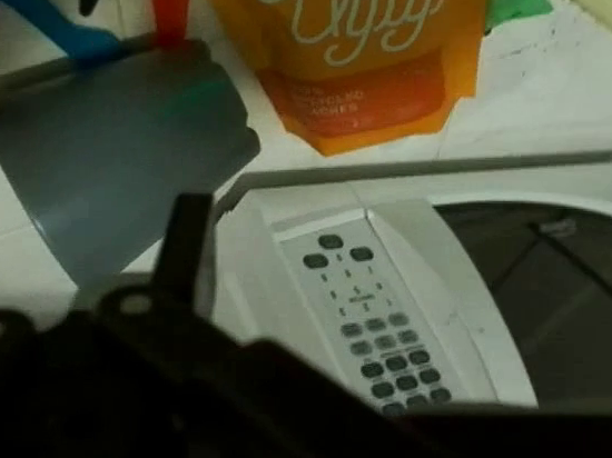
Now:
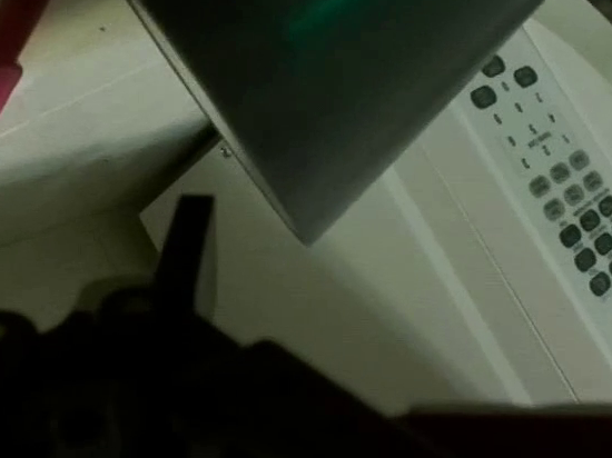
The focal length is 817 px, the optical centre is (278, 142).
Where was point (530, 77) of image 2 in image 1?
[365, 254]
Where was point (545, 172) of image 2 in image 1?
[360, 321]
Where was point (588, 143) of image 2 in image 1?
[411, 309]
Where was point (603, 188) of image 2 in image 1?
[418, 343]
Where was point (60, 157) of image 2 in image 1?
[9, 295]
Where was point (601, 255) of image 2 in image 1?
[400, 390]
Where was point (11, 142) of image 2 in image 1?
out of view
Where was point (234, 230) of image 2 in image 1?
hidden
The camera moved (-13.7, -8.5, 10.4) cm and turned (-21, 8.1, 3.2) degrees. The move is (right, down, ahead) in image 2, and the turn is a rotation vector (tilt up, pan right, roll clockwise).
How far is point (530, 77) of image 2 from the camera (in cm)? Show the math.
Same point in image 1: (365, 254)
Lens distortion: small
Without the rotation = (365, 254) rotated by (21, -8.1, -3.2) degrees = (246, -52)
Disparity in x = 246 - 530 = -284 px
Pixels from centre = 246 - 278 = -32 px
Depth = (focal length * move right - pixels from centre * move ahead) / disparity = (817 * (-13.7) - (-32) * 10.4) / (-284) = (-11192.9 - (-332.8)) / (-284) = -10860.1 / (-284) = 38.2 cm
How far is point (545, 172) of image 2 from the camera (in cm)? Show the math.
Same point in image 1: (360, 321)
Lens distortion: small
Without the rotation = (360, 321) rotated by (21, -8.1, -3.2) degrees = (244, 16)
Disparity in x = 244 - 545 = -301 px
Pixels from centre = 244 - 278 = -34 px
Depth = (focal length * move right - pixels from centre * move ahead) / disparity = (817 * (-13.7) - (-34) * 10.4) / (-301) = (-11192.9 - (-353.6)) / (-301) = -10839.3 / (-301) = 36.0 cm
